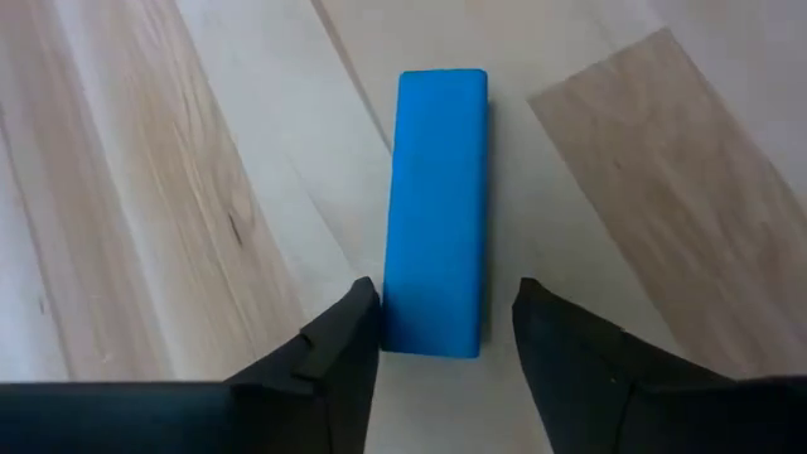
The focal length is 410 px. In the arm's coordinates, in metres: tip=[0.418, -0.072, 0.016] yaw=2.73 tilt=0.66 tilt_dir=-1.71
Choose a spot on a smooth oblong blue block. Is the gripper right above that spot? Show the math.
Smooth oblong blue block: at (436, 207)
Going straight down, the gripper lands at: (444, 302)
Offset right in the image ≈ 0.000 m
Offset up in the image ≈ 0.023 m
Image right, in the arm's axes = (cos(yaw), sin(yaw)) = (cos(2.73), sin(2.73)) = (-0.916, 0.400)
Image up, in the arm's axes = (-sin(yaw), cos(yaw)) = (-0.400, -0.916)
Move = offset right · image right + offset up · image up = 0.000 · (-0.916, 0.400) + 0.023 · (-0.400, -0.916) = (-0.009, -0.021) m
New position = tip + move = (0.418, -0.072) + (-0.009, -0.021) = (0.409, -0.093) m
Distance to move = √((-0.009)² + (-0.021)²) = 0.023 m
Lined up (within 0.02 m)? 0.023 ≥ 0.02, so no
